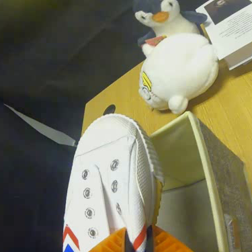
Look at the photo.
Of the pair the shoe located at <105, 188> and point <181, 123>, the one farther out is point <181, 123>.
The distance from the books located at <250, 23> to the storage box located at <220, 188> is 36.2 cm.
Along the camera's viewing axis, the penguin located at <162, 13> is 40.9 cm out.
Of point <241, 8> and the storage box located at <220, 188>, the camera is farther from point <241, 8>.
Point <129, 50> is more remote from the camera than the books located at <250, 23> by 43.7 cm.
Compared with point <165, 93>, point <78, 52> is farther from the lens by 35.4 cm.
